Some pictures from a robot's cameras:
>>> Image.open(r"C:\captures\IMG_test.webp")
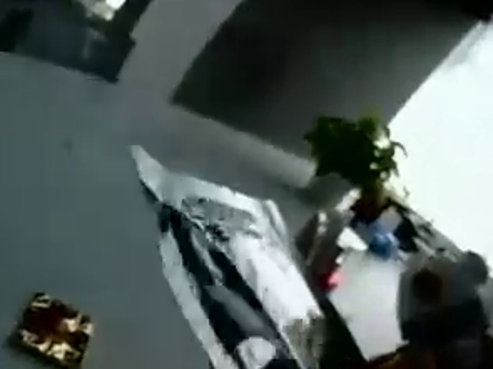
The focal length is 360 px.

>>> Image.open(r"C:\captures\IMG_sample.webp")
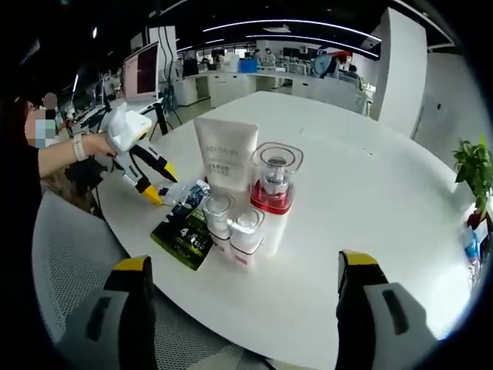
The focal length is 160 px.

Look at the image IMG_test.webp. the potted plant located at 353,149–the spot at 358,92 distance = 1.63 metres
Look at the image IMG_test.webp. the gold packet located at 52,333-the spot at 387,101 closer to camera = the gold packet located at 52,333
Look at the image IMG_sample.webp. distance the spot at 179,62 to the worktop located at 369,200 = 3.88 metres
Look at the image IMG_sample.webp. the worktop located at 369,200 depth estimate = 0.28 metres
